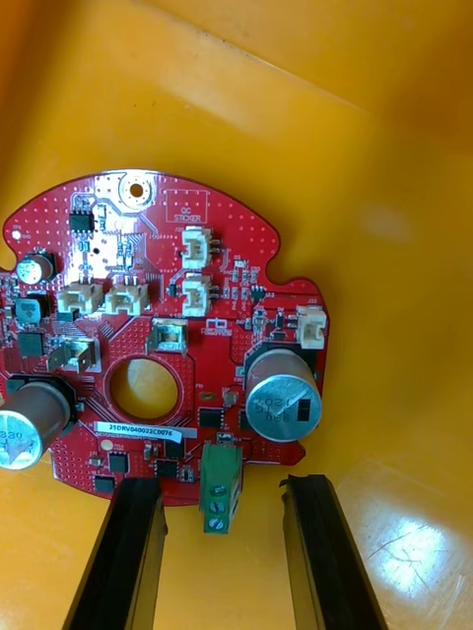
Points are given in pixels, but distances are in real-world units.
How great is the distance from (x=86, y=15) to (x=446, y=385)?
13.3 centimetres

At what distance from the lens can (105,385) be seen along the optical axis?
10.1cm

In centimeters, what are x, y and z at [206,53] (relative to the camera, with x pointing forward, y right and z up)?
(9.5, -0.5, 6.2)

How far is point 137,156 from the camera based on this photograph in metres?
0.099

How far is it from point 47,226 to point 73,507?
3.21 inches

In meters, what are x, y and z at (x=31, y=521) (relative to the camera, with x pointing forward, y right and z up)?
(0.115, -0.059, -0.065)

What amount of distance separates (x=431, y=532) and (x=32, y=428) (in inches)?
4.30

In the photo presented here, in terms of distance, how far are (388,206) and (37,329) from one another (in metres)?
0.094

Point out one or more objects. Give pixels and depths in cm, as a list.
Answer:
- circuit board (167, 284): 9.2 cm

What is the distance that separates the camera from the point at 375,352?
102 millimetres

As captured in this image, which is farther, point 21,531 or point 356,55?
point 21,531

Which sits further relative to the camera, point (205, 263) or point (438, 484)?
point (438, 484)

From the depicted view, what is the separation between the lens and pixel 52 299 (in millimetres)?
95

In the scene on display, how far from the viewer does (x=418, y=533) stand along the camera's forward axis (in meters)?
0.108

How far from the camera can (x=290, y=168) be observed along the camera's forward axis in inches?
3.83

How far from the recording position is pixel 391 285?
0.100 meters

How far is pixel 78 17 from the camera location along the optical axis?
96mm
